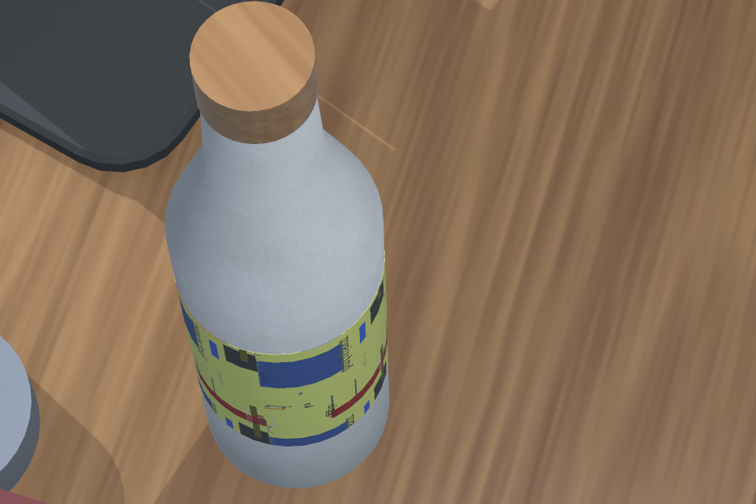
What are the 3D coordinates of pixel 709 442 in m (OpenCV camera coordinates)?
(0.107, 0.062, 0.768)

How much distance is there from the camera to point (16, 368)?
76.2 centimetres

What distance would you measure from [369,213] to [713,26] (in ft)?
0.774

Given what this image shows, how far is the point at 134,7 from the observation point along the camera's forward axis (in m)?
0.827

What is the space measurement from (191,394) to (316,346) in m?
0.128

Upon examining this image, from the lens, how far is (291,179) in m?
0.596

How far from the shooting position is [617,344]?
2.567ft

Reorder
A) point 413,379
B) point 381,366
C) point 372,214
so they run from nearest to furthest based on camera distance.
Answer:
point 372,214, point 381,366, point 413,379

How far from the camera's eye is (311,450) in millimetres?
733

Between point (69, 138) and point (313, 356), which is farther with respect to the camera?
point (69, 138)

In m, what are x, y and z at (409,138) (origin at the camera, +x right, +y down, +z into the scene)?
(0.011, -0.039, 0.815)

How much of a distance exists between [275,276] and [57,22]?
0.233 m

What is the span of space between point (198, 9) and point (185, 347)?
124 millimetres

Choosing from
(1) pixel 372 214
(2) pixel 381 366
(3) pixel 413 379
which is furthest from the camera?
(3) pixel 413 379

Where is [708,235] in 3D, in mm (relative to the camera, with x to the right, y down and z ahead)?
(111, -6, 798)

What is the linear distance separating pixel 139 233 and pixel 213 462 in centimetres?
8.6

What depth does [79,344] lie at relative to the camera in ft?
2.577

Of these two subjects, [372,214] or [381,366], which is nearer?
[372,214]

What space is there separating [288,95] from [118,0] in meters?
0.281

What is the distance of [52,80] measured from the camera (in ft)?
2.676

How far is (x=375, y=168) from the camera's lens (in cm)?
81.1

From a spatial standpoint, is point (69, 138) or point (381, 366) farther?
point (69, 138)

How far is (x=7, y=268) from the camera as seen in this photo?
798 millimetres
